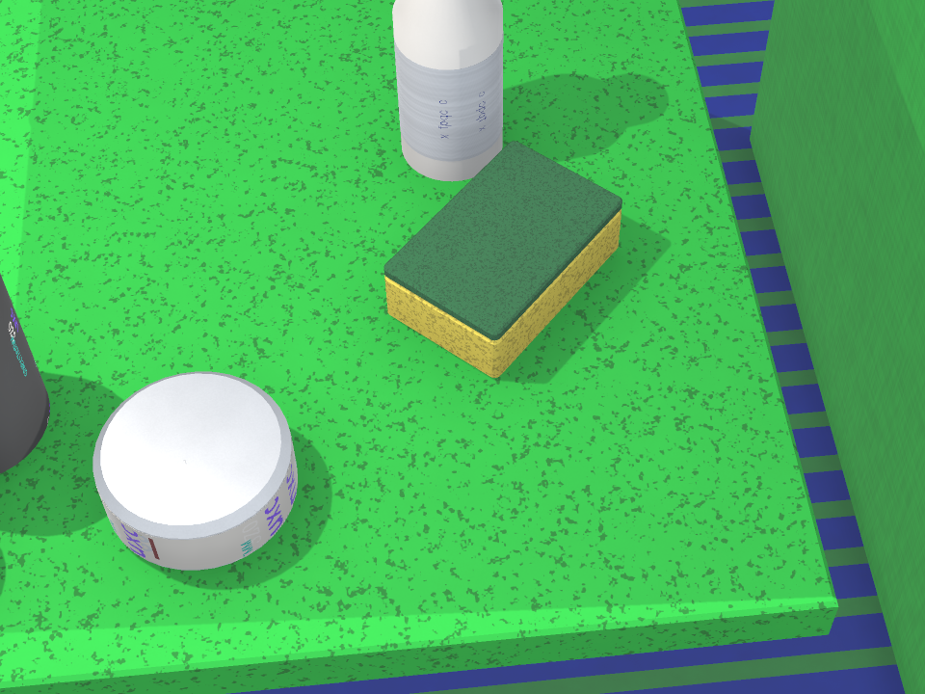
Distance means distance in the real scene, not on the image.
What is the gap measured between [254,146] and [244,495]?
0.237 metres

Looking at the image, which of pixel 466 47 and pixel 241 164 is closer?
pixel 466 47

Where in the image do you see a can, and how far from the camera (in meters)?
[196, 470], 0.678 meters

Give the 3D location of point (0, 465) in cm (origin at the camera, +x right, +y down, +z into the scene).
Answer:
(-20.4, 5.2, 70.9)

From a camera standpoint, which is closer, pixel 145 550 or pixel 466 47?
pixel 145 550

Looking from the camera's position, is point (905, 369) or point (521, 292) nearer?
point (521, 292)

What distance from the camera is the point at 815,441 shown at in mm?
1557

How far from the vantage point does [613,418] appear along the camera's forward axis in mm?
732

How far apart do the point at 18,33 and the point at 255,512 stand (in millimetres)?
366

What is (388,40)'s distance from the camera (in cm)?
88.3

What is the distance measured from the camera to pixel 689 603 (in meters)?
0.676

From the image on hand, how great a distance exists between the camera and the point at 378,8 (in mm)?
898

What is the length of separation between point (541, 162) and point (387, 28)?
0.162 m

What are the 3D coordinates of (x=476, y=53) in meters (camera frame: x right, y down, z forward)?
(0.007, -0.138, 0.754)

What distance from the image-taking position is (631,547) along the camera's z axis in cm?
69.2

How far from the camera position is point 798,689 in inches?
55.29

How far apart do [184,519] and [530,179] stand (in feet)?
0.778

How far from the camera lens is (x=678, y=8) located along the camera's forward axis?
89.4 cm
